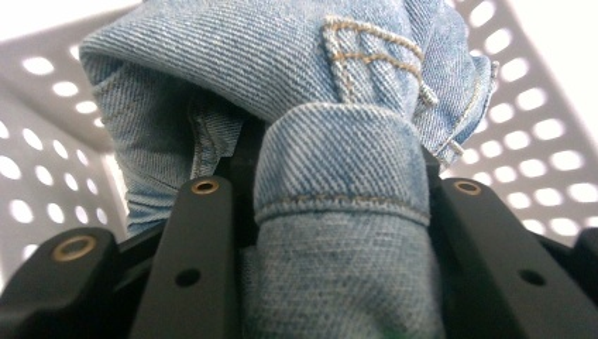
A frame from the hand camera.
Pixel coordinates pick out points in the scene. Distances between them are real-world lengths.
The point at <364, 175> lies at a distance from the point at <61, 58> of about 12 cm.
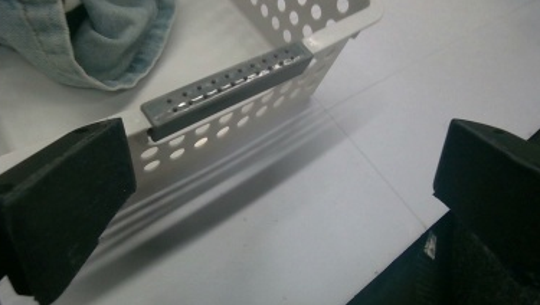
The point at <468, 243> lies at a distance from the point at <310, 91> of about 15 cm.
